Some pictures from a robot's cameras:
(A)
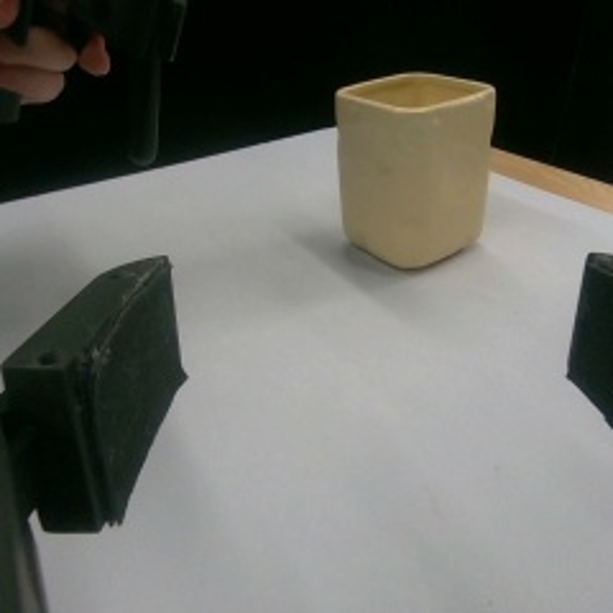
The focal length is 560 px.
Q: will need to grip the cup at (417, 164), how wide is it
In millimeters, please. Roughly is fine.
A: ~101 mm
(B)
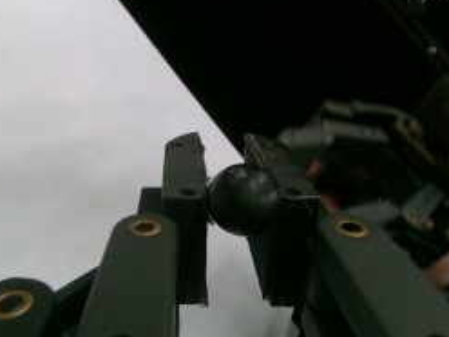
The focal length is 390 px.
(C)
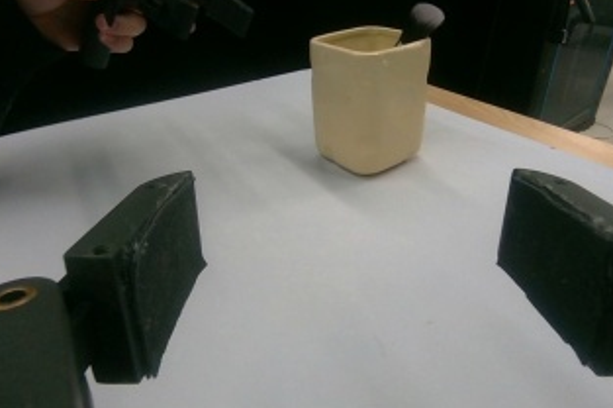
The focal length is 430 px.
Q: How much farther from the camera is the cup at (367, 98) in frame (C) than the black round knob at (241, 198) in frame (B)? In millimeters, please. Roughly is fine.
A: 258 mm
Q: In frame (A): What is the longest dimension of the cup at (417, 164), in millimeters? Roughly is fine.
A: ~143 mm
